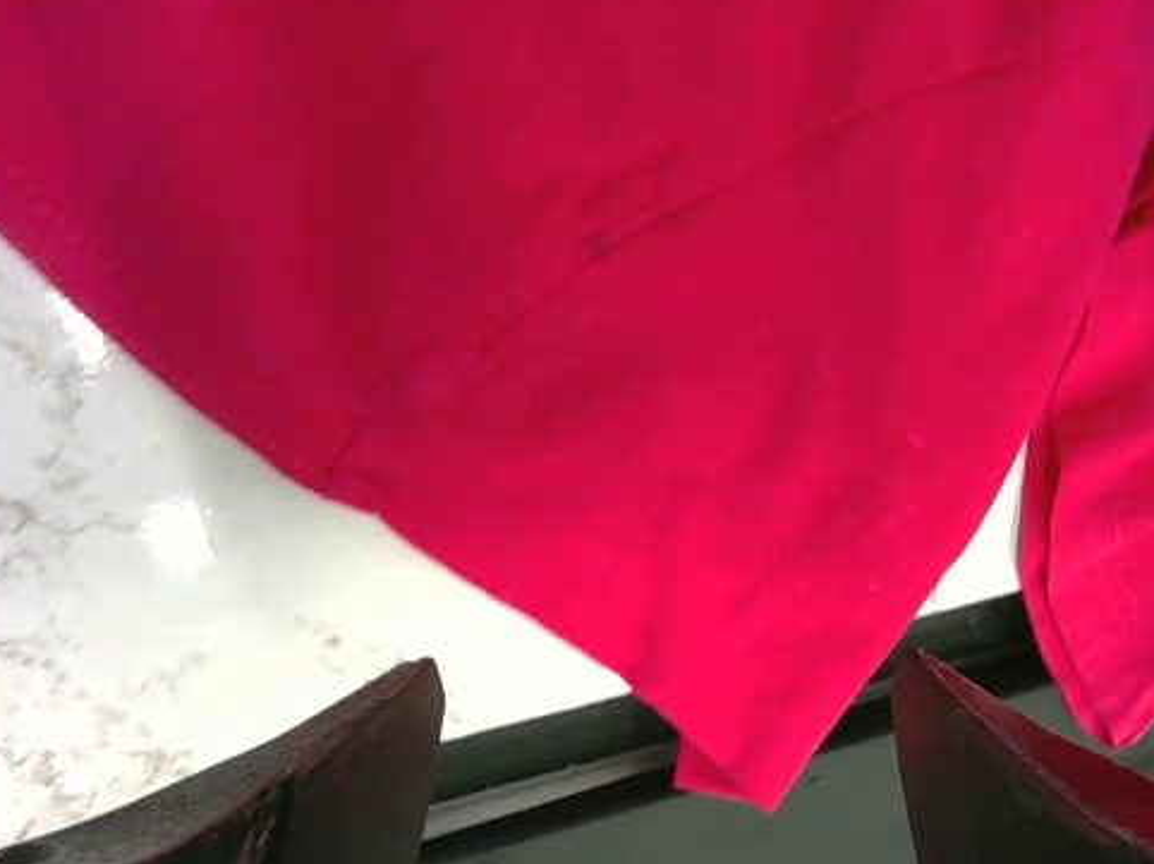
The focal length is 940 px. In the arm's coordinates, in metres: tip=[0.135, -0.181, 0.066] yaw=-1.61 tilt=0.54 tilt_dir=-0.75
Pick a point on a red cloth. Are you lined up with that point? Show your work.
Red cloth: at (676, 300)
Where the gripper would land: (564, 540)
Gap right in the image ≈ 0.023 m
Gap up in the image ≈ 0.049 m
Image right, in the arm's axes = (cos(yaw), sin(yaw)) = (cos(-1.61), sin(-1.61)) = (-0.039, -0.999)
Image up, in the arm's axes = (-sin(yaw), cos(yaw)) = (0.999, -0.039)
Move = gap right × image right + gap up × image up = 0.023 × (-0.039, -0.999) + 0.049 × (0.999, -0.039) = (0.048, -0.025) m
Goal = tip + move = (0.135, -0.181) + (0.048, -0.025) = (0.183, -0.206) m
Distance to move = √(0.048² + (-0.025)²) = 0.054 m
Lined up (within 0.02 m)? 0.054 ≥ 0.02, so no
